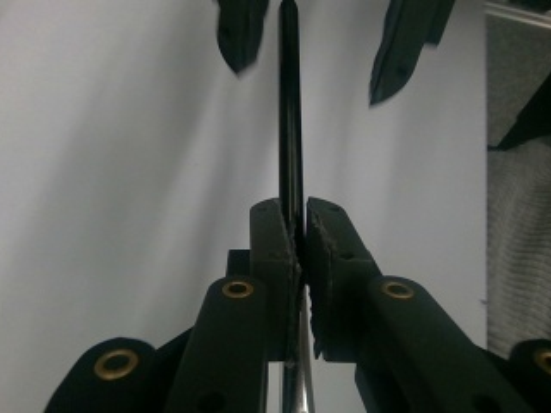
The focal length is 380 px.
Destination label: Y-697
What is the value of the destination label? Y-697
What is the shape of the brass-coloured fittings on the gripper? Round, ring-like
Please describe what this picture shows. The picture shows a black gripper holding a thin, dark, glossy rod above a pale surface, with the tips of other dark objects visible near the top.
Not the pixel distance, the real one: how far is the thin black rod seen at <290, 104> from the point at <178, 116>? In cm, please. Just the number. 12.2
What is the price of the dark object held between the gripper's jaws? The price of the object cannot be determined from the photo.
Need depth of the thin black rod seen at <290, 104> from the camera. In cm, please. Just the number. 9.6
